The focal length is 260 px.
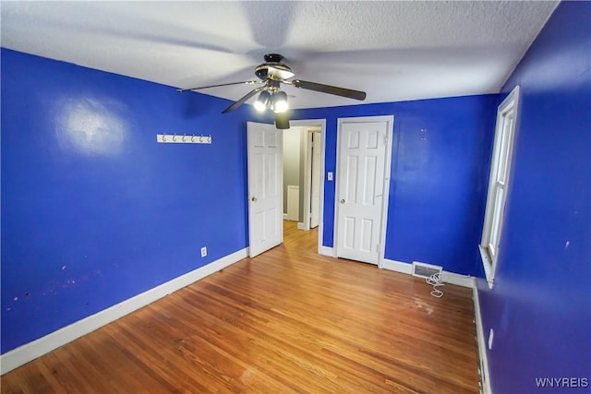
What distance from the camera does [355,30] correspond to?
1484mm

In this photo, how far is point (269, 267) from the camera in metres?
3.67

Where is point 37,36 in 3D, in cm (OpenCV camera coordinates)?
(-157, -98, 159)

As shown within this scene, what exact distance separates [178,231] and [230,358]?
156cm

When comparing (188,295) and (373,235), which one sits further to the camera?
(373,235)

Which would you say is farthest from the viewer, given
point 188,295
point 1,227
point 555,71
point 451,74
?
point 188,295

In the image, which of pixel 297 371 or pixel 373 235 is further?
pixel 373 235

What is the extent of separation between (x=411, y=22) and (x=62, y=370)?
323cm

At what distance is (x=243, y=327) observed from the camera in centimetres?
238

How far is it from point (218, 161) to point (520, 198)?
3.03 m

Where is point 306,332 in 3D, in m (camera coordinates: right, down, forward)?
(0.09, 1.21, 2.32)

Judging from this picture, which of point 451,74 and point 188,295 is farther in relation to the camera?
point 188,295

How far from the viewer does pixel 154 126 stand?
8.73 ft

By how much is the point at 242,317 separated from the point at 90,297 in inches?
52.9

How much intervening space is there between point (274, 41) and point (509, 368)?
2.22m

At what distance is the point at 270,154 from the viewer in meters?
4.06

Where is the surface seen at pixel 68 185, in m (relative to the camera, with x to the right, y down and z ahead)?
(-1.83, -0.09, 2.10)

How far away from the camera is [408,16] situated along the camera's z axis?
131cm

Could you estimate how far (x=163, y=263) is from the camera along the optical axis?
288 centimetres

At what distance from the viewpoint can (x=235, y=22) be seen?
1.41 metres

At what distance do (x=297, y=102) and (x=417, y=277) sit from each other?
2827 millimetres

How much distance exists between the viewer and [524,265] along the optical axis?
4.09 feet

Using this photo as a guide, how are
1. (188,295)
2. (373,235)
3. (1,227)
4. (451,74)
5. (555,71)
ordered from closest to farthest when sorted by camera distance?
(555,71) < (1,227) < (451,74) < (188,295) < (373,235)
